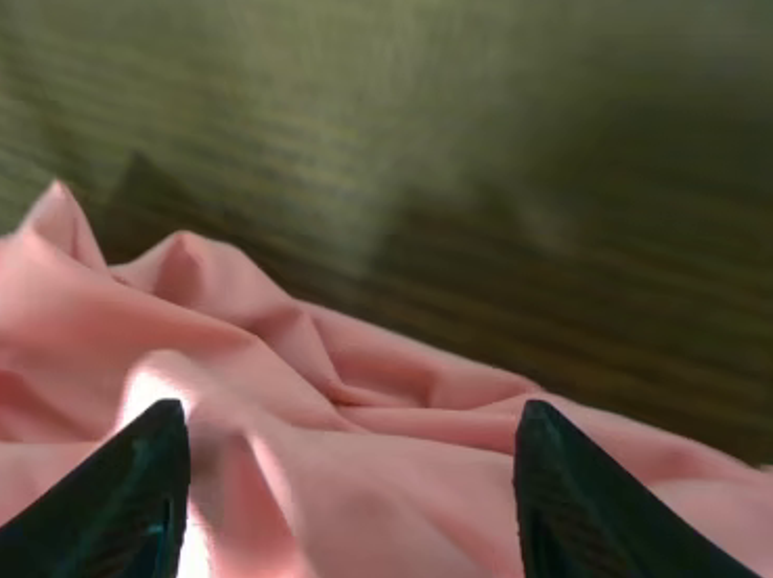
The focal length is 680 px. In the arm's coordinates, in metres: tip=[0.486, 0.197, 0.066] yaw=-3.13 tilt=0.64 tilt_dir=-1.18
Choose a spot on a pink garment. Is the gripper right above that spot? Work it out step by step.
Pink garment: at (350, 421)
Where the gripper would land: (432, 396)
Gap right in the picture ≈ -0.019 m
Gap up in the picture ≈ -0.006 m
Picture right, in the arm's axes = (cos(yaw), sin(yaw)) = (cos(-3.13), sin(-3.13)) = (-1.000, -0.012)
Picture up, in the arm's axes = (-sin(yaw), cos(yaw)) = (0.012, -1.000)
Move = gap right × picture right + gap up × picture up = -0.019 × (-1.000, -0.012) + (-0.006) × (0.012, -1.000) = (0.019, 0.006) m
New position = tip + move = (0.486, 0.197) + (0.019, 0.006) = (0.505, 0.203) m
Length of the move = √(0.019² + 0.006²) = 0.01992 m
Lined up (within 0.02 m)? 0.01992 < 0.02, so yes
